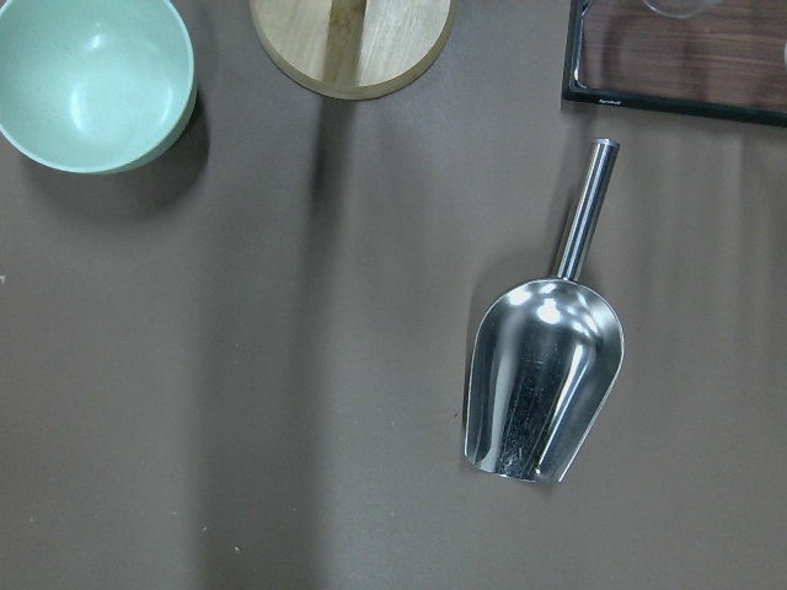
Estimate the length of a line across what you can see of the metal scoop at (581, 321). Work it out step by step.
Real size: about 7.9 cm
Edge pixels: (514, 288), (622, 342)
Size in the image = sqrt((622 - 514)^2 + (342 - 288)^2) = 121 px
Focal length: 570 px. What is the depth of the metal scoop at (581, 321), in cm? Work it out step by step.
Depth = focal length * real size / size in the image = 570 * 7.9 / 121 = 37.2 cm
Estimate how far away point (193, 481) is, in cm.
40.5
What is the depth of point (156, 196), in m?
0.412
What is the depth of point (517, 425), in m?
0.392
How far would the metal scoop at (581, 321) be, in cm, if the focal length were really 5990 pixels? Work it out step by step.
Depth = focal length * real size / size in the image = 5990 * 7.9 / 121 = 391.1 cm
